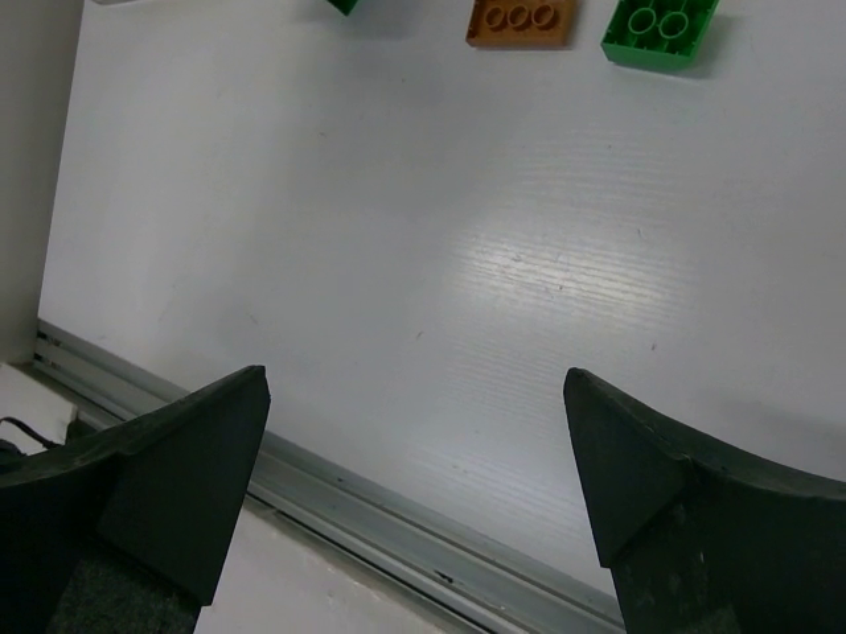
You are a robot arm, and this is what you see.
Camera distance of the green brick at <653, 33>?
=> Around 0.260 m.
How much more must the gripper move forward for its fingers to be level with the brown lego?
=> That'd be 0.256 m.
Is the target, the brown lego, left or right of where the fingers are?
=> The answer is right.
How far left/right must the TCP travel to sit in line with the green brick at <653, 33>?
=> Probably 0.116 m right.
